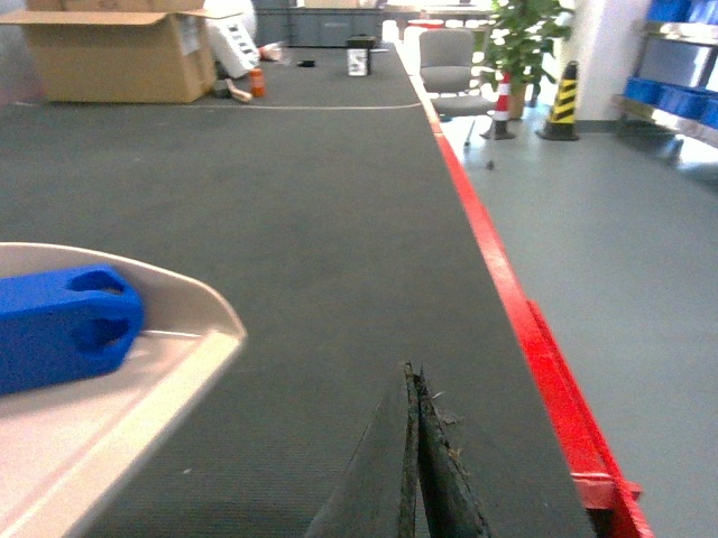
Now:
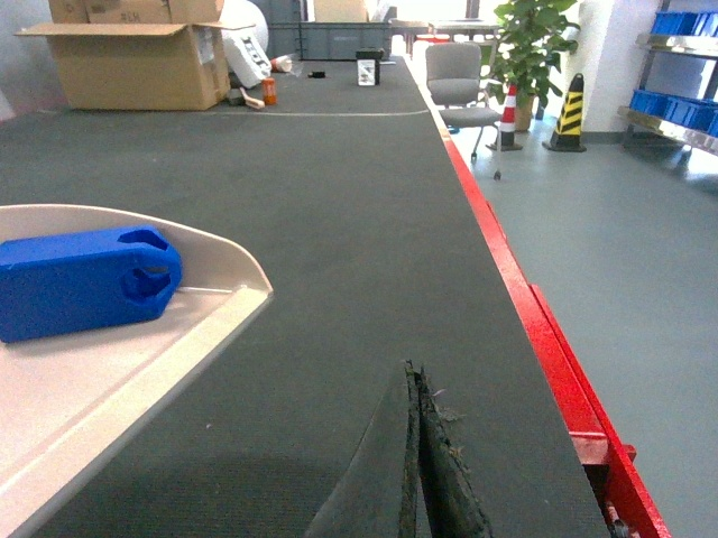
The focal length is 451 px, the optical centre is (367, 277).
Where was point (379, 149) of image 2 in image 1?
[371, 147]
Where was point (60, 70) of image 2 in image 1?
[36, 60]
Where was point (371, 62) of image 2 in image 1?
[362, 51]
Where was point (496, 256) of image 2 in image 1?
[492, 268]
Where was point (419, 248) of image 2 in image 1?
[412, 259]
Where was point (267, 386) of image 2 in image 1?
[251, 422]
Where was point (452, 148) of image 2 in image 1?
[445, 145]
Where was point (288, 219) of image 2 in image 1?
[276, 226]
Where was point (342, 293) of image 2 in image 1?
[332, 311]
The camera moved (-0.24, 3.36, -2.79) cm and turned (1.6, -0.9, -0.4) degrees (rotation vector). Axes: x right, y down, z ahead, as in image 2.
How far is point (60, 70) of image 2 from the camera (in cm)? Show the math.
Same point in image 1: (36, 60)
Lens distortion: small
Without the rotation = (36, 60) rotated by (-1.6, 0.9, 0.4) degrees = (52, 75)
Parallax in x = 52 - 60 = -8 px, too small to triangulate
Depth ≈ 144.5 cm
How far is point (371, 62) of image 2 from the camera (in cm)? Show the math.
Same point in image 1: (362, 51)
Lens distortion: small
Without the rotation = (362, 51) rotated by (-1.6, 0.9, 0.4) degrees = (371, 67)
Parallax in y = 67 - 62 = 5 px, too small to triangulate
Depth ≈ 191.4 cm
